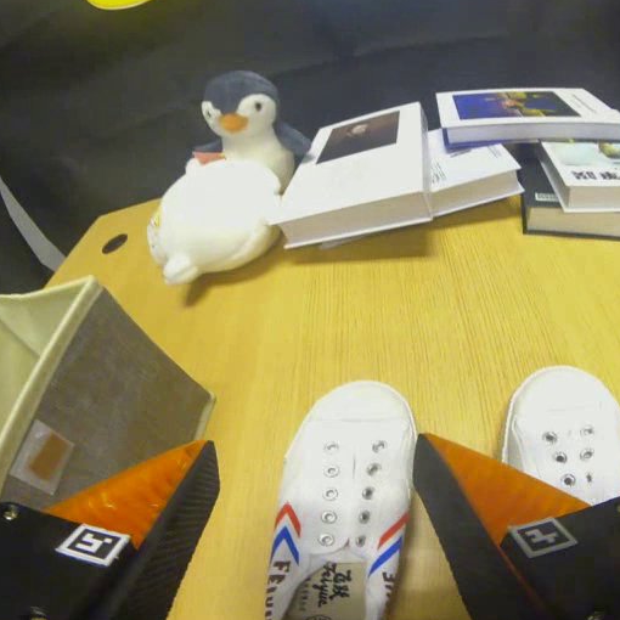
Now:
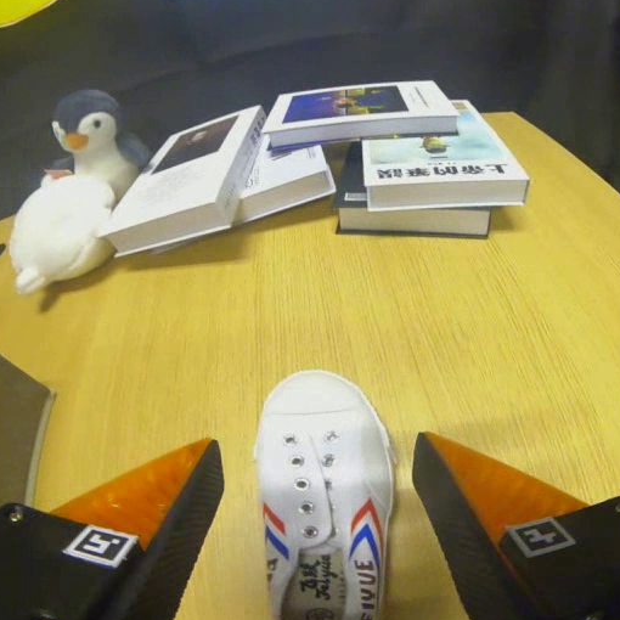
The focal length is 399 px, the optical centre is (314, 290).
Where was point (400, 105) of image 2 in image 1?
[569, 110]
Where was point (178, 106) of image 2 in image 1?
[321, 99]
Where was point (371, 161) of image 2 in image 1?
[560, 162]
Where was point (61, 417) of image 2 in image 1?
[225, 426]
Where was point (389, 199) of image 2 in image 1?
[581, 201]
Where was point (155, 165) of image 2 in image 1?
[316, 156]
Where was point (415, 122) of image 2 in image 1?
[587, 127]
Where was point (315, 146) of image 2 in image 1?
[496, 145]
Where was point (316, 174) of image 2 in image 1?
[506, 172]
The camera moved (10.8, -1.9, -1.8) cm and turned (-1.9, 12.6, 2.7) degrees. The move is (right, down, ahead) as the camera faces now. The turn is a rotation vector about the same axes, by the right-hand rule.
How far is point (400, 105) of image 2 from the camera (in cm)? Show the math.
Same point in image 1: (569, 110)
Lens distortion: too large to triangulate
Depth by eye ≈ 45.2 cm
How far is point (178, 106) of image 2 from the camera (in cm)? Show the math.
Same point in image 1: (321, 99)
Lens distortion: too large to triangulate
Depth by eye ≈ 65.3 cm
